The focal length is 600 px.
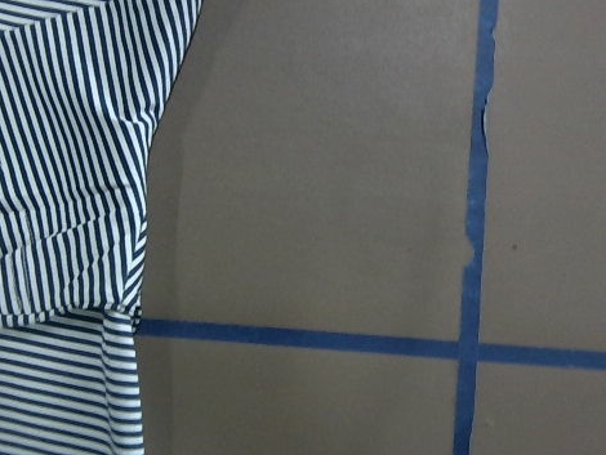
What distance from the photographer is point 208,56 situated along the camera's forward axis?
336mm

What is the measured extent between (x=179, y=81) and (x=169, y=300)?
12.3 cm

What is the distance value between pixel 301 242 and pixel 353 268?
0.105ft

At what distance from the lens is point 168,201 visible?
0.329 meters

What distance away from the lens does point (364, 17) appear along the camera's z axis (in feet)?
1.100

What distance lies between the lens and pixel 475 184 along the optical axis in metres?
0.327

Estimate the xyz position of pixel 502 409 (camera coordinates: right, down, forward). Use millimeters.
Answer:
(105, 96, 317)

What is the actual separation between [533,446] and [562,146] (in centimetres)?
16.1

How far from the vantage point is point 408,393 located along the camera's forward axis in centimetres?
31.9

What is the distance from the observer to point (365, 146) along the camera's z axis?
0.330 meters

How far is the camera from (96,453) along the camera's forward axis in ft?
1.015

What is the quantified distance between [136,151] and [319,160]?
0.324 feet

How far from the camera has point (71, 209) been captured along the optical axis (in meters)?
0.318

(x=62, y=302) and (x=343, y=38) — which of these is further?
(x=343, y=38)

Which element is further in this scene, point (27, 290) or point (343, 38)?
point (343, 38)

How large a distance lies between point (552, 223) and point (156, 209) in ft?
0.705

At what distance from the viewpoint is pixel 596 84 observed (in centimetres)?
33.1

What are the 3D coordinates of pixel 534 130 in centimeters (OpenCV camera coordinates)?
(12.5, -5.2, 32.9)

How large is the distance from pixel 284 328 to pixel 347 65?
14.9cm

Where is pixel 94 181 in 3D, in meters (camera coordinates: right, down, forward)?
(-0.111, -0.025, 0.314)
